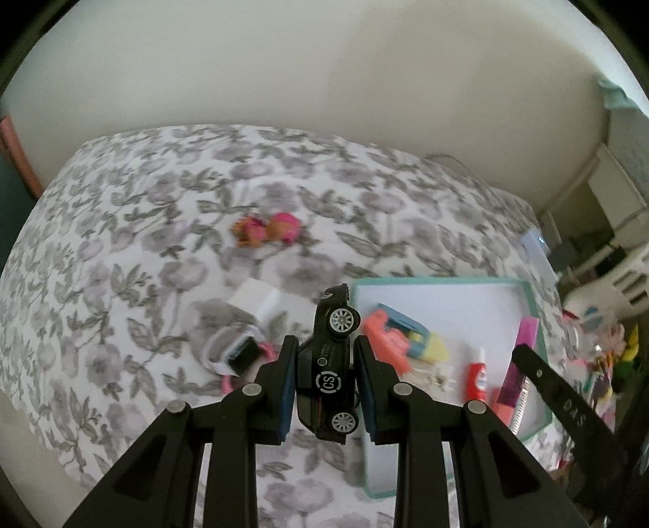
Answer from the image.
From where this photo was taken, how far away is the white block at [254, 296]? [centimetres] 24.2 centimetres.
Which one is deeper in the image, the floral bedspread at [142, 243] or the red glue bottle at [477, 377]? The floral bedspread.
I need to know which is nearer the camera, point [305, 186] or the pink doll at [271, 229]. The pink doll at [271, 229].
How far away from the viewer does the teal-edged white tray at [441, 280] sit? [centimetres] 27.7 centimetres.
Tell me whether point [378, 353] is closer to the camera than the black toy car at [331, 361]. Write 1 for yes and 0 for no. 0
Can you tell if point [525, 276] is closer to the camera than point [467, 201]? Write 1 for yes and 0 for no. 1
